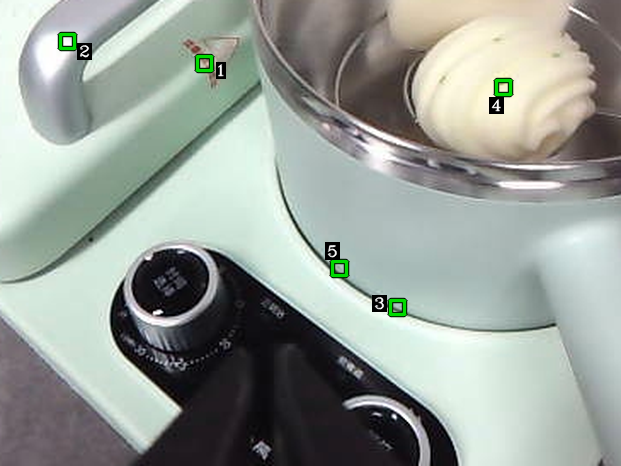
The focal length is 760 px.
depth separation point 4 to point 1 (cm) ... 5.6
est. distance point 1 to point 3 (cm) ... 12.0
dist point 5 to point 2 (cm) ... 12.3
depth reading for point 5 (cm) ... 27.7
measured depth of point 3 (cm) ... 27.1
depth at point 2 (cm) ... 25.4
